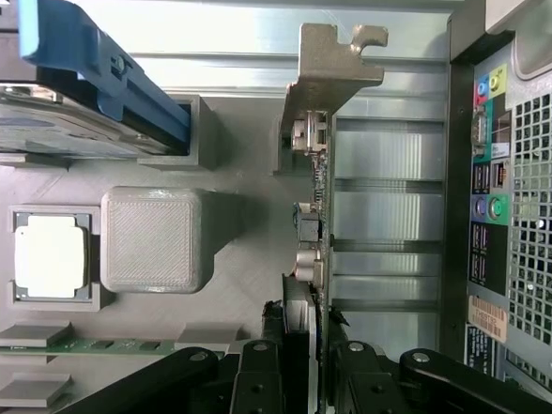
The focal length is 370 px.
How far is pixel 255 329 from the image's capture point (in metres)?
0.24

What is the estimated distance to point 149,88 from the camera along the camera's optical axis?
0.14m

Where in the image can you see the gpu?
(319, 177)

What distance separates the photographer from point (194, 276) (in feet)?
0.33

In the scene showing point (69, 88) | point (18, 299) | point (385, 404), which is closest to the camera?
point (385, 404)

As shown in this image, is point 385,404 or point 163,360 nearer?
point 385,404

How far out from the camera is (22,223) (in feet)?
0.75

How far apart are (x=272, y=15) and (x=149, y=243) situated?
200 mm

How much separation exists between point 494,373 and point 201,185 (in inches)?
8.60

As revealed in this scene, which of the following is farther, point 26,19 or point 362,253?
point 362,253

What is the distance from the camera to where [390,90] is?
24.1 cm

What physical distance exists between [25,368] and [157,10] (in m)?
0.25

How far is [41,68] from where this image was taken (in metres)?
0.09

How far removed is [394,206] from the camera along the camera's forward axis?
243 millimetres

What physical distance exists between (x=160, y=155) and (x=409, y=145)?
0.16m

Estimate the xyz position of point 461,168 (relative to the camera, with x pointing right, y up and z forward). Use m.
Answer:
(0.114, 0.024, 0.223)

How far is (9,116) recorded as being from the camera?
0.12m

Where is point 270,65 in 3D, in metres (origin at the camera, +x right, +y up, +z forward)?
(-0.003, 0.093, 0.243)
